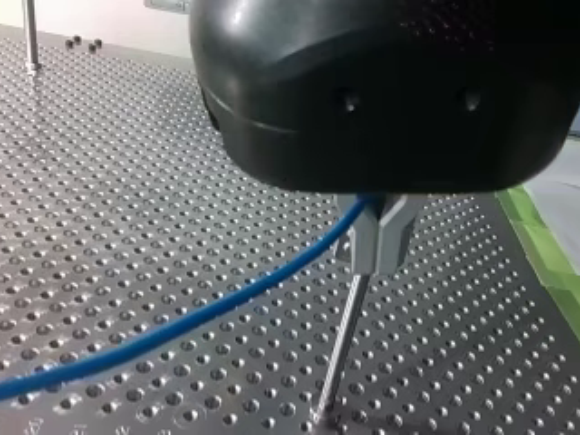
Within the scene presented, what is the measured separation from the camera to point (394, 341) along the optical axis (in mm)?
358

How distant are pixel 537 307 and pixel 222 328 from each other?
9.66 inches

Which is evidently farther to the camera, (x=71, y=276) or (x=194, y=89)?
(x=194, y=89)

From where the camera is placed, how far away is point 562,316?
0.41m

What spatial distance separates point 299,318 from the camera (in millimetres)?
364

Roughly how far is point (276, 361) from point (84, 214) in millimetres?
202

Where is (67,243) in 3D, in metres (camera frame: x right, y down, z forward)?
(-0.154, 0.019, 0.398)

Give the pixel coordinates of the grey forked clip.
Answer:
(377, 240)

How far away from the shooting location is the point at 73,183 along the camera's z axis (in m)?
0.47

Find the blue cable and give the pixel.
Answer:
(169, 330)

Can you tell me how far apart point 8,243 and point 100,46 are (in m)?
0.51

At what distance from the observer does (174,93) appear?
70.2 centimetres

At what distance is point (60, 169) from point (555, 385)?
42.1cm

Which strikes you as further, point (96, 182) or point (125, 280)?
point (96, 182)

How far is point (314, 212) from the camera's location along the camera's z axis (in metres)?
0.49

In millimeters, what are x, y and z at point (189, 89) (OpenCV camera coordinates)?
(-128, -163, 724)

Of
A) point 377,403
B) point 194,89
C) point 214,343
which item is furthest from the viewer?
point 194,89

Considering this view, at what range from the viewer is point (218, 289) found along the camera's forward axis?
1.239 ft

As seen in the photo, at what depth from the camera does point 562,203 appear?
0.62 m
